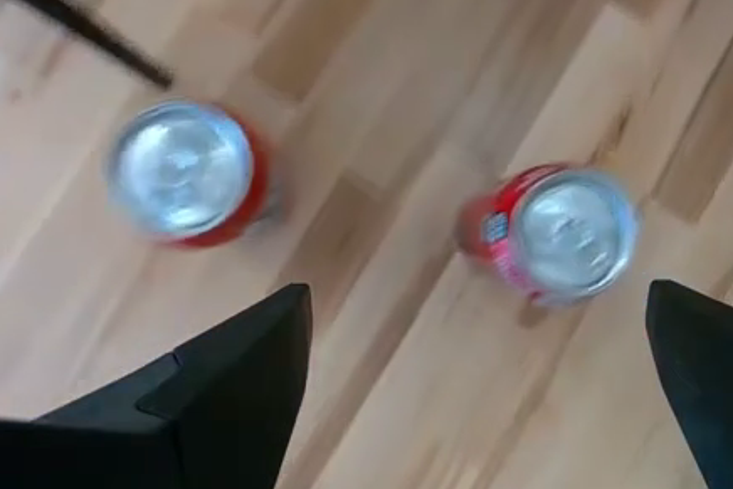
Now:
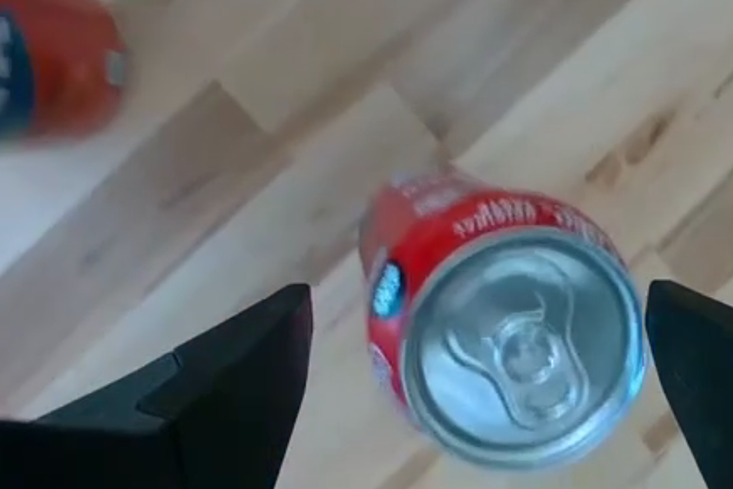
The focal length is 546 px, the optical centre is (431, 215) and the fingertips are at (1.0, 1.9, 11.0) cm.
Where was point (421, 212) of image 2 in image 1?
[497, 192]
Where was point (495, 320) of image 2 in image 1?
[554, 230]
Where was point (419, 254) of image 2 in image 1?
[507, 204]
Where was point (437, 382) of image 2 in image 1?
[535, 267]
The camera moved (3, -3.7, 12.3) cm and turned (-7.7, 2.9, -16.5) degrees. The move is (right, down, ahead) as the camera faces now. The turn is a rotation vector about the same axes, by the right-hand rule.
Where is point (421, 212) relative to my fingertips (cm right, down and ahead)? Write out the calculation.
Match in image 1: (497, 192)
Lens distortion: small
Corrected for the turn = (497, 192) rotated by (7.7, -2.9, 16.5) degrees = (484, 135)
Shift in y = 135 - 212 = -77 px
Pixels from centre = 135 - 215 = -80 px
Depth = (focal length · move down - pixels from centre · move ahead) / shift = (546 · (-3.7) - (-80) · 12.3) / (-77) = (-2020.2 - (-984)) / (-77) = -1036.2 / (-77) = 13.5 cm
Right of the camera = (x - centre x) · depth / focal length = (421 - 431) · 13.5 / 546 = -0.2 cm
Down from the camera = (y - centre y) · depth / focal length = (212 - 215) · 13.5 / 546 = -0.1 cm
Offset = (right, down, depth) - fingertips = (-0.2, -0.1, 13.5) - (1.0, 1.9, 11.0) = (-1.2, -2.0, 2.5) cm
Would the fingertips close on that exact spot? no
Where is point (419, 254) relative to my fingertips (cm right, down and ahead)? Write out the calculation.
Match in image 1: (507, 204)
Lens distortion: small
Corrected for the turn = (507, 204) rotated by (7.7, -2.9, 16.5) degrees = (490, 150)
Shift in y = 150 - 254 = -104 px
Pixels from centre = 150 - 215 = -65 px
Depth = (focal length · move down - pixels from centre · move ahead) / shift = (546 · (-3.7) - (-65) · 12.3) / (-104) = (-2020.2 - (-799.5)) / (-104) = -1220.7 / (-104) = 11.7 cm
Right of the camera = (x - centre x) · depth / focal length = (419 - 431) · 11.7 / 546 = -0.3 cm
Down from the camera = (y - centre y) · depth / focal length = (254 - 215) · 11.7 / 546 = 0.8 cm
Offset = (right, down, depth) - fingertips = (-0.3, 0.8, 11.7) - (1.0, 1.9, 11.0) = (-1.3, -1.1, 0.7) cm
Would the fingertips close on that exact spot? maybe
